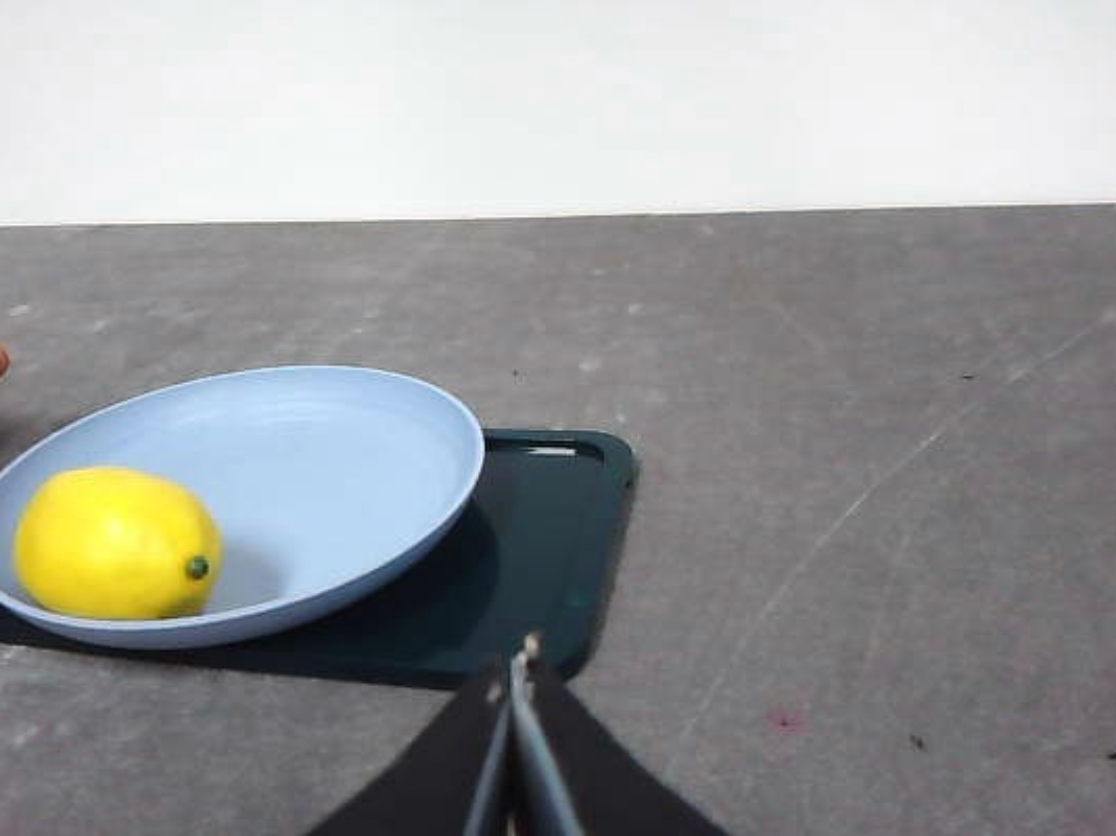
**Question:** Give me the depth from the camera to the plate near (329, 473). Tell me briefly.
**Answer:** 16.2 in from the camera.

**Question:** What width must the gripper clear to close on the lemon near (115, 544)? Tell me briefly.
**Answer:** About 2.6 in.

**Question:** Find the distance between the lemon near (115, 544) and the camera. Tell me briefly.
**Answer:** 11.9 in.

